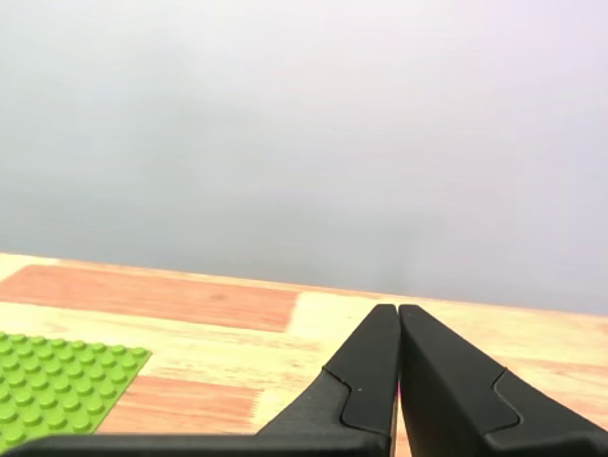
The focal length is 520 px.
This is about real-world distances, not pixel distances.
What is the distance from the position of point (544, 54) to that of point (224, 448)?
3.312 ft

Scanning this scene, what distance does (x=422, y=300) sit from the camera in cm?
52.6

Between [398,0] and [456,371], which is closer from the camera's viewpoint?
[456,371]

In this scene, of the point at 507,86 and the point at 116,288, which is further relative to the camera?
the point at 507,86

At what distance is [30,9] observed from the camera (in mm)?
1031

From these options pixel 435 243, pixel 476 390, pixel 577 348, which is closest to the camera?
pixel 476 390

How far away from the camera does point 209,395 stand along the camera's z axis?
0.38 m

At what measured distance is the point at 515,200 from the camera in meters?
0.99

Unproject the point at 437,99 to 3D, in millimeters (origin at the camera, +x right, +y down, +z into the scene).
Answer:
(248, -239, 949)

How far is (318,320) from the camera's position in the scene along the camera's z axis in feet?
1.58

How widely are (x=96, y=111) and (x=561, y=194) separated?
92.7 cm

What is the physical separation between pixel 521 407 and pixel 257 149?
1007mm

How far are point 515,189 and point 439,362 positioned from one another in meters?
0.99

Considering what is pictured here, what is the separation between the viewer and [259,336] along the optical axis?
17.87 inches

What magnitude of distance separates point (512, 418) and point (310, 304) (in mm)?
451

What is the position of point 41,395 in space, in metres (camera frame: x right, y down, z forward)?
(-0.179, 0.115, 0.372)

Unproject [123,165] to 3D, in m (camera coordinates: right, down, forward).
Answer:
(-0.367, -0.128, 1.106)

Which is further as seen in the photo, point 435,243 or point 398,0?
point 435,243

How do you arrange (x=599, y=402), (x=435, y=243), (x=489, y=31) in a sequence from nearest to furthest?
(x=599, y=402) → (x=489, y=31) → (x=435, y=243)

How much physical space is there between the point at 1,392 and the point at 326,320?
0.827 feet

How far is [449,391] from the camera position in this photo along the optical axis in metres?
0.07

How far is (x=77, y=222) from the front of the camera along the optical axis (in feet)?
3.83

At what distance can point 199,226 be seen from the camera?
3.691 feet
